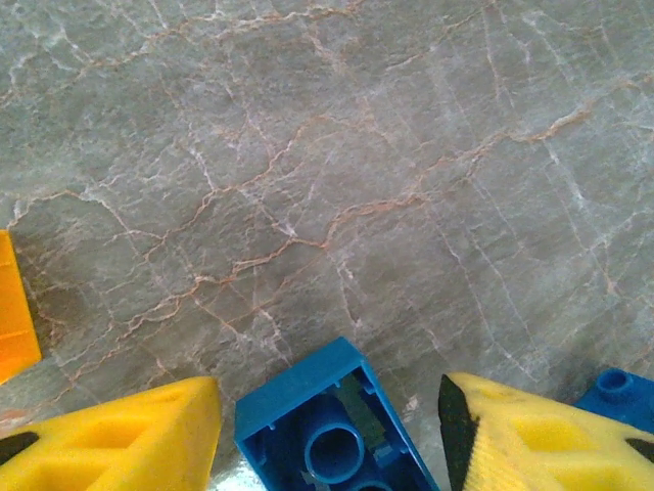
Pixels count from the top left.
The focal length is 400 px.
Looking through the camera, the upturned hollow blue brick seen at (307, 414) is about 3.5 inches away.
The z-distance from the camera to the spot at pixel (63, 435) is 2.6 inches.
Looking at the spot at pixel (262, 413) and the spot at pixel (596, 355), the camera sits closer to the spot at pixel (262, 413).
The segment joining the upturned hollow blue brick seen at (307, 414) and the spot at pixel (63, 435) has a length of 1.8 inches.
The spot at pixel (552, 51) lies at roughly 4.7 inches from the camera.
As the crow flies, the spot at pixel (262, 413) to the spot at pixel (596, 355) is 4.2 inches.
